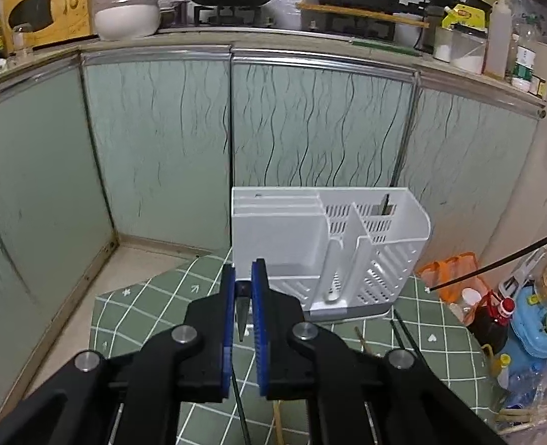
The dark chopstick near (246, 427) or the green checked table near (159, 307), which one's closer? The dark chopstick.
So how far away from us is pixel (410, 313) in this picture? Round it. 46 centimetres.
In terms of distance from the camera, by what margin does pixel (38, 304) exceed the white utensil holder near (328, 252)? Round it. 31 centimetres.
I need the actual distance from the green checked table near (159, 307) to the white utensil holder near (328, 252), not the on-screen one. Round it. 26 centimetres.
